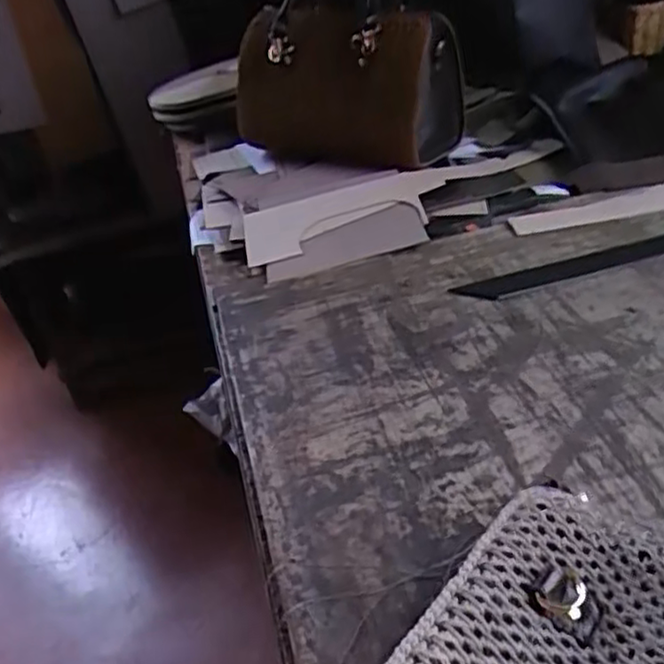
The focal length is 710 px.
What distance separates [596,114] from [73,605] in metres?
1.346

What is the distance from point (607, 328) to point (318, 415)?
26.0cm

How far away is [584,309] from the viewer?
624mm

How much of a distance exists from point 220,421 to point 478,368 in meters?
0.726

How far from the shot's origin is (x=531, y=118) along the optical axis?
1.007 meters

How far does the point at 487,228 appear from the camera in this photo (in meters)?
0.792

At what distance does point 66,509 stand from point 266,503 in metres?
1.428

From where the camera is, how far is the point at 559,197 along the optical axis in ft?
2.807

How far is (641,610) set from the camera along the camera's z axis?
1.093 feet

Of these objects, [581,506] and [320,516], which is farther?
[320,516]

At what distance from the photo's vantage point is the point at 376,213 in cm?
84.1

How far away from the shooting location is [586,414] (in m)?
0.517

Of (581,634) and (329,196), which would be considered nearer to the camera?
(581,634)

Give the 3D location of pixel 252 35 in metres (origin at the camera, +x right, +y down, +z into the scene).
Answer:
(-0.113, -0.424, 1.036)

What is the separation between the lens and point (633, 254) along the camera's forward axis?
2.281 ft

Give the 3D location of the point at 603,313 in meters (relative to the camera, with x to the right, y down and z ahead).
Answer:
(0.240, -0.016, 0.616)

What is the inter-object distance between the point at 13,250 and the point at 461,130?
4.481 ft

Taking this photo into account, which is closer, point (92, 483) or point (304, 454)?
point (304, 454)

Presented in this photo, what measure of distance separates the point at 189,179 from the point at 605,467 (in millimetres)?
836

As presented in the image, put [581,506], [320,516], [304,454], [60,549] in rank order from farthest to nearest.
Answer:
[60,549], [304,454], [320,516], [581,506]

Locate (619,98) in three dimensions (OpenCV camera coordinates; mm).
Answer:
(426, -346, 1042)

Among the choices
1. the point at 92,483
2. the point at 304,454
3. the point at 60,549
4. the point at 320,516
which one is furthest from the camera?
the point at 92,483

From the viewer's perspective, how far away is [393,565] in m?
0.431
